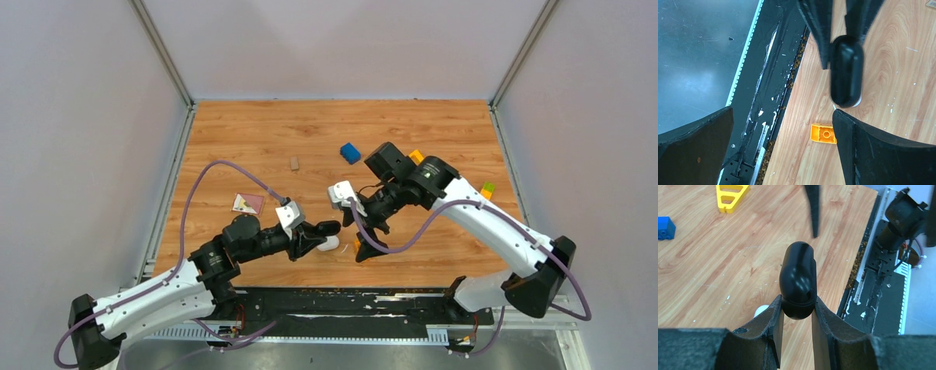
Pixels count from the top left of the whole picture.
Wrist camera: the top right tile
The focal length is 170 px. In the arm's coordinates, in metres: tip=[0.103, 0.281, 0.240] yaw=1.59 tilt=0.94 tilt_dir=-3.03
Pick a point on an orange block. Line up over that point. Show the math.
Orange block: at (823, 134)
Going straight down, the gripper lands at: (801, 105)
Offset right in the picture: about 0.045 m
Offset up in the picture: about -0.056 m
Picture right, in the arm's axes = (cos(yaw), sin(yaw)) = (cos(1.59), sin(1.59)) = (-0.019, 1.000)
Picture up, in the arm's axes = (-sin(yaw), cos(yaw)) = (-1.000, -0.019)
Move = offset right * picture right + offset up * picture up = 0.045 * (-0.019, 1.000) + (-0.056) * (-1.000, -0.019) = (0.055, 0.046) m
Target = tip + move = (0.103, 0.281) + (0.055, 0.046) = (0.158, 0.327) m
Distance to move = sqrt(0.055^2 + 0.046^2) = 0.072 m
Lined up to begin with (within 0.02 m)? 0.072 >= 0.02, so no
